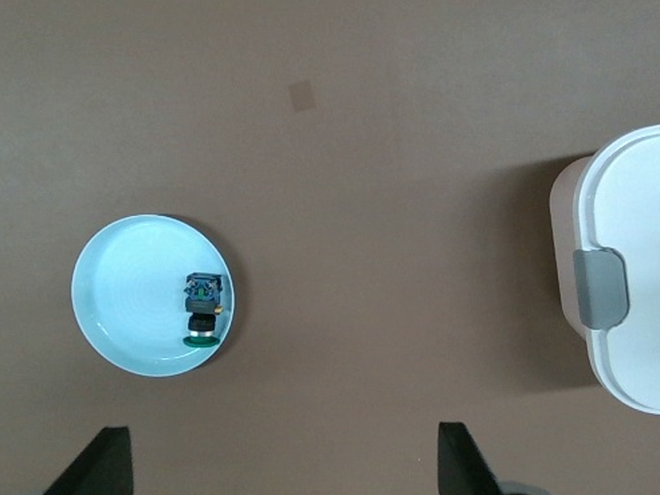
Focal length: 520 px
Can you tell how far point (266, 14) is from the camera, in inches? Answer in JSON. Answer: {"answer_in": 21.3}
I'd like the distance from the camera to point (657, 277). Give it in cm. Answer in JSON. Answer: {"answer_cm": 41.0}
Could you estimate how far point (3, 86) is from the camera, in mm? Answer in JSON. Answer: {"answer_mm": 564}
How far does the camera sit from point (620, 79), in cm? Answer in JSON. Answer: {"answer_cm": 53.7}
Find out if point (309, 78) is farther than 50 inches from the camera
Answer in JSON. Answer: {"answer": false}
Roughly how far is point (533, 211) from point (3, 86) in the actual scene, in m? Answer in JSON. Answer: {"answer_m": 0.599}
